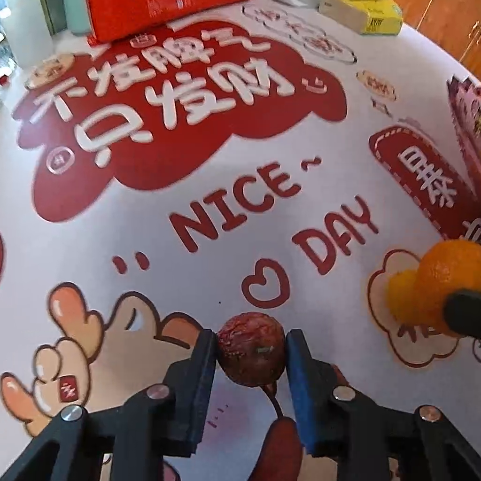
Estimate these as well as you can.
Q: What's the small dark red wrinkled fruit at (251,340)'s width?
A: 2.6 cm.
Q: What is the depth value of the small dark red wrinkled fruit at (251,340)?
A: 11.0 cm.
